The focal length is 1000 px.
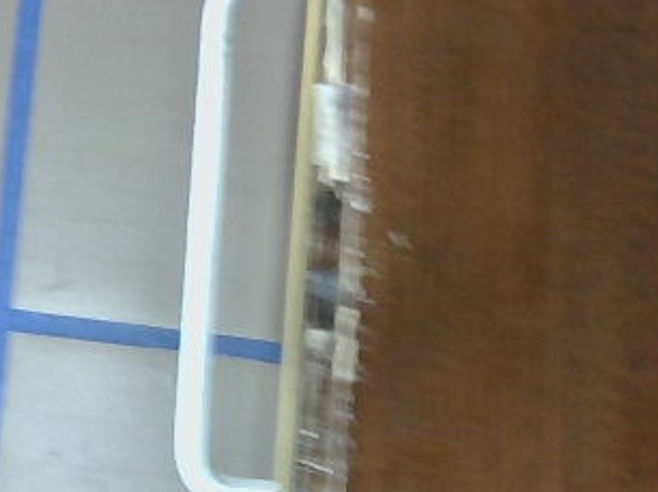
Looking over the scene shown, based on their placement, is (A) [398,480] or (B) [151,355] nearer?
(A) [398,480]

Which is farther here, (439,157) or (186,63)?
(186,63)

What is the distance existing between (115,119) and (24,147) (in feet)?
0.138

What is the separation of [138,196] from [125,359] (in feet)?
0.245

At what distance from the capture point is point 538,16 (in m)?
0.250

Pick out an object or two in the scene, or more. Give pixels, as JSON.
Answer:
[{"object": "white handle", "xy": [201, 241]}]

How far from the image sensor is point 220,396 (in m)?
0.456

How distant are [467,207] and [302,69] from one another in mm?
222

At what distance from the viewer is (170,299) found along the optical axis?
45.3 cm

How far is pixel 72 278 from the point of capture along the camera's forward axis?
0.448 meters

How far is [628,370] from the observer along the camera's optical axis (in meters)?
0.255

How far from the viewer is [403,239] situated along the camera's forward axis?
0.248m

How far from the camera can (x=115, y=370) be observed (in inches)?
17.76

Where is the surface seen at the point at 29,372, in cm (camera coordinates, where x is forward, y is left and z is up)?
(44.8, 13.6, -5.8)

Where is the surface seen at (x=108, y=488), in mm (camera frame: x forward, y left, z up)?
(453, 101, -112)

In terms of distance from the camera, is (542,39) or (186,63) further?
(186,63)

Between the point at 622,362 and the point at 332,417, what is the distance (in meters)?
0.075

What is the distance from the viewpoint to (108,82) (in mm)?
447
